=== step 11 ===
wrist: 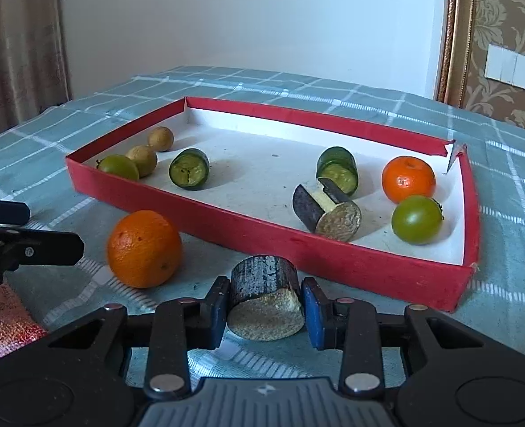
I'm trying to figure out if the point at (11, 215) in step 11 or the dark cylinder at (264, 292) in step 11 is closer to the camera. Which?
The dark cylinder at (264, 292) in step 11.
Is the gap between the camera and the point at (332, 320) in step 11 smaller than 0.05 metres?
No.
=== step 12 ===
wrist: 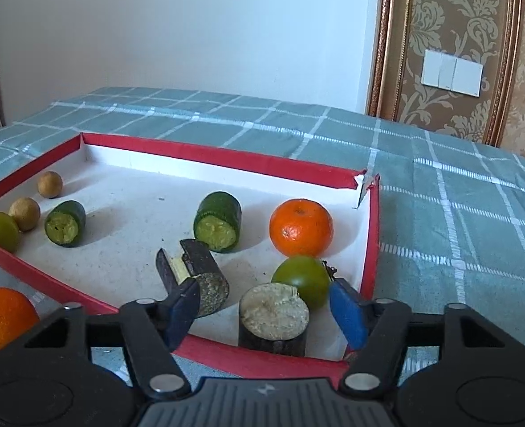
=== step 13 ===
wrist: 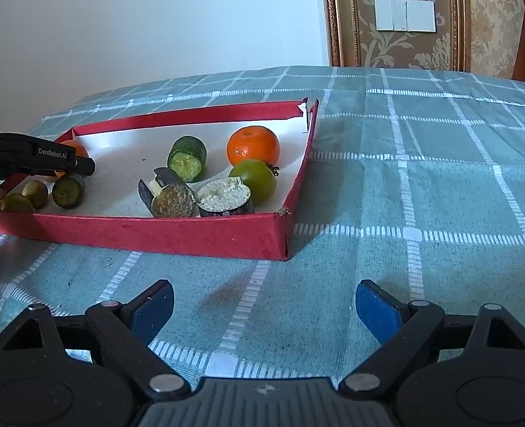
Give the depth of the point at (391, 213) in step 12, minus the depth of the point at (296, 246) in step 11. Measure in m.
0.111 metres.
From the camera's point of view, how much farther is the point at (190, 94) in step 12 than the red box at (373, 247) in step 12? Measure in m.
0.423 metres.
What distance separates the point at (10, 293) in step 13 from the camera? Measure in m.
0.188 metres.
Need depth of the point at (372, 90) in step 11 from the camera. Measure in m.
0.562 metres.
